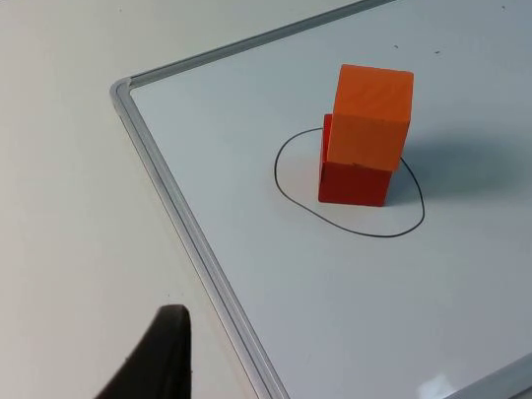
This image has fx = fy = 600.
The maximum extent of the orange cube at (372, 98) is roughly 2.7 inches.
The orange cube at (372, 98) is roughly 1.9 inches across.
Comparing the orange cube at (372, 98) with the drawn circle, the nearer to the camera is the orange cube.
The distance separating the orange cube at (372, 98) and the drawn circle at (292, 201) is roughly 4.4 inches.
